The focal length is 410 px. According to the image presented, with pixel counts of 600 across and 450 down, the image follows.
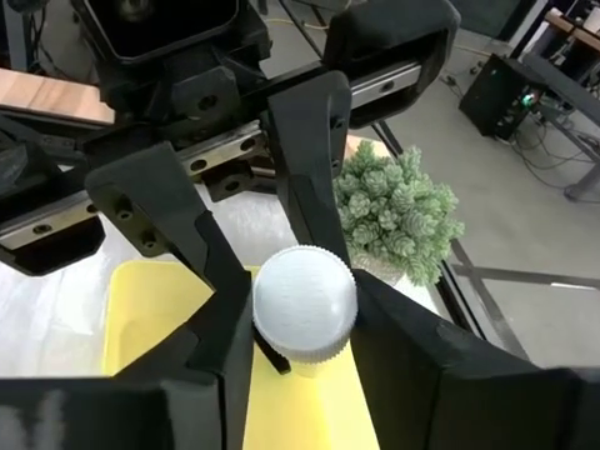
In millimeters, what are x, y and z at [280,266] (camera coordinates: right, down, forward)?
(-5, 10, 99)

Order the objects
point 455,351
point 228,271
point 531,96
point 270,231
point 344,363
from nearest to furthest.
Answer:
point 455,351 → point 228,271 → point 344,363 → point 270,231 → point 531,96

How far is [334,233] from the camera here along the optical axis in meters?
0.132

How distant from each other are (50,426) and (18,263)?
0.140 meters

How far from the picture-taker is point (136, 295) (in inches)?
12.59

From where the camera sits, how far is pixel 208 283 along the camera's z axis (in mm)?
128

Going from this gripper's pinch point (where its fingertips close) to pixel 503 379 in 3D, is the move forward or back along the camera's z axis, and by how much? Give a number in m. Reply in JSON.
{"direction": "back", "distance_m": 0.057}

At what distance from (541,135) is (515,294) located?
2.161 m

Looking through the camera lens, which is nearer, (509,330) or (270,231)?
(270,231)

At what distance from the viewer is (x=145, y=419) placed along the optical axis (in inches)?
1.39

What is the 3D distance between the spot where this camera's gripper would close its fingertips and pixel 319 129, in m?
0.055

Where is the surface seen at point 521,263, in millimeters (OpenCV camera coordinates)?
(1172, 203, 2225)

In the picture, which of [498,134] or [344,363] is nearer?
[344,363]

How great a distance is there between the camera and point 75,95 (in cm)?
52.9

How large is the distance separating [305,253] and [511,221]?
8.960 ft

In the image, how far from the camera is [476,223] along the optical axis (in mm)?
2381

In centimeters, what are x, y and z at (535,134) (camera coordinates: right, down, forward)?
(199.6, -77.2, 357.3)

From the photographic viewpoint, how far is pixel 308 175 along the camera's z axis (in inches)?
5.26

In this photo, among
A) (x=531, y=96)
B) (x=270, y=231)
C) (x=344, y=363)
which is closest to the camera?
(x=344, y=363)

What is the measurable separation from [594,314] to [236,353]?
2548mm

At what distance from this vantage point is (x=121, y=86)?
130 mm

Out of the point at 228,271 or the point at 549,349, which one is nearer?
the point at 228,271

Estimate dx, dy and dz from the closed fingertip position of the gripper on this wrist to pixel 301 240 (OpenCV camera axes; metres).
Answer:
(-0.002, -0.014, 0.032)

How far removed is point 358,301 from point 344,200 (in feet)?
0.932

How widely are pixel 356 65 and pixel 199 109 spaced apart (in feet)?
0.198

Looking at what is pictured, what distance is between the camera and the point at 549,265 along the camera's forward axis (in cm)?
229.1

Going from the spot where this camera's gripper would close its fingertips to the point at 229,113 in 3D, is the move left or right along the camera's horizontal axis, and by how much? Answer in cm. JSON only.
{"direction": "left", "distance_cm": 2.8}
